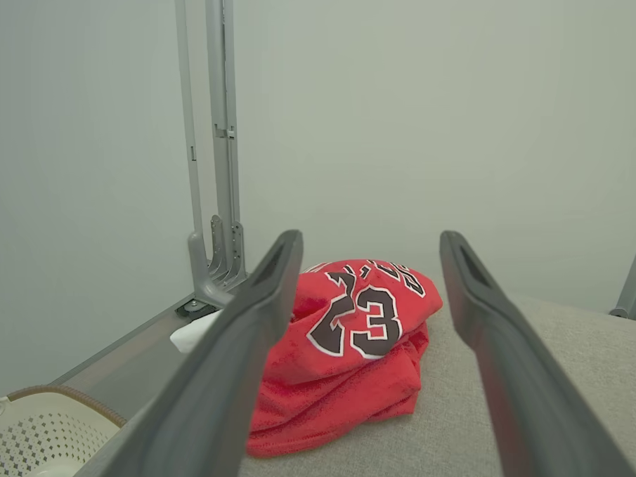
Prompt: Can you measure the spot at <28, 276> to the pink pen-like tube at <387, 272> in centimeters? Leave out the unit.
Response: not found

Prompt: How far does the spot at <567, 10> lie from the point of view of this shot in centimeters? Leave out the unit.
Response: 53.2

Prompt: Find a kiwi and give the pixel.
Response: no kiwi in view

Prompt: Depth to the spot at <618, 18>, please. Give it in centimeters. Leave out the unit.
Response: 50.3

